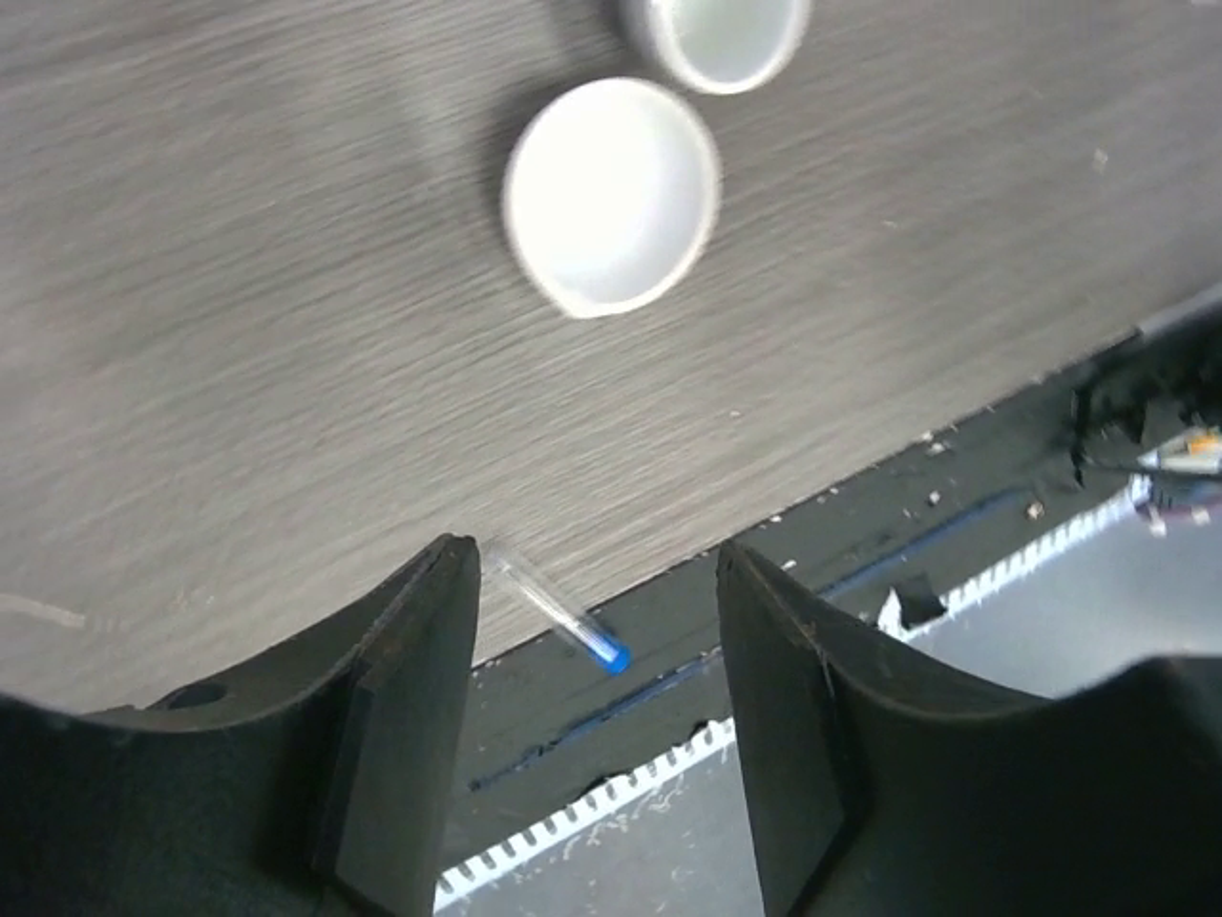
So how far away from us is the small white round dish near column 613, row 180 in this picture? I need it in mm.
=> 224 mm.
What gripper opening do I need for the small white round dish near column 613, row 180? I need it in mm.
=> 67 mm.
